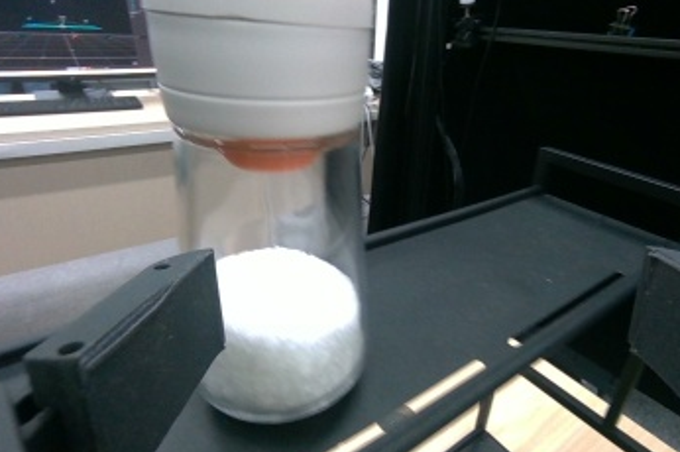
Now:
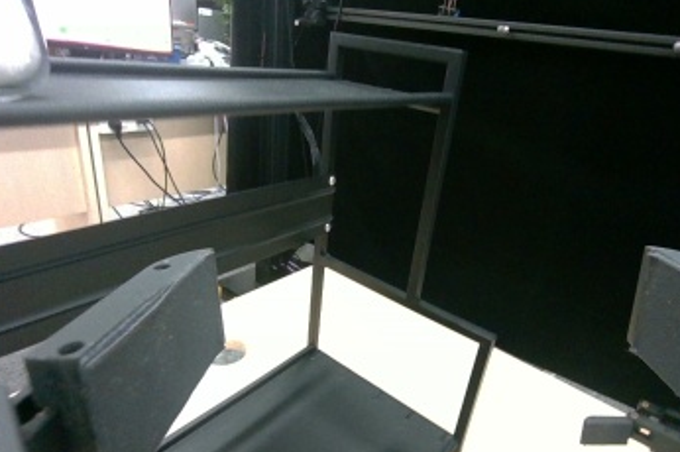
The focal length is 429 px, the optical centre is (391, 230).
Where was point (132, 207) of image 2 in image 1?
hidden
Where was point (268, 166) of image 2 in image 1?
[412, 186]
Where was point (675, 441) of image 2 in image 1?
out of view
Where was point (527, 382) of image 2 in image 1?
out of view
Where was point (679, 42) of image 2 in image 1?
out of view
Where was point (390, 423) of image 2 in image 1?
out of view
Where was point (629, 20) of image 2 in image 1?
out of view
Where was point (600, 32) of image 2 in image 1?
out of view
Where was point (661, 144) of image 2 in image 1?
out of view
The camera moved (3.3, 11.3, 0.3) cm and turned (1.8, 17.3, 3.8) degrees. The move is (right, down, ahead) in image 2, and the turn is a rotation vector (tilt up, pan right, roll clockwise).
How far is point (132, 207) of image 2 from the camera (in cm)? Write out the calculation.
Match in image 1: hidden, so can't triangulate
Estimated depth ~ 153.6 cm
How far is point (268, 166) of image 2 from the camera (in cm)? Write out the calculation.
Match in image 1: (412, 186)
Lens distortion: small
With the camera's turn undone = (412, 186) rotated by (-1.8, -17.3, -3.8) degrees = (278, 202)
Parallax in y = 202 - 166 = 36 px
Pixels from centre = 202 - 230 = -28 px
Depth = (focal length * move down - pixels from centre * move ahead) / parallax = (429 * 11.3 - (-28) * 0.3) / 36 = (4847.7 - (-8.4)) / 36 = 4856.1 / 36 = 134.9 cm
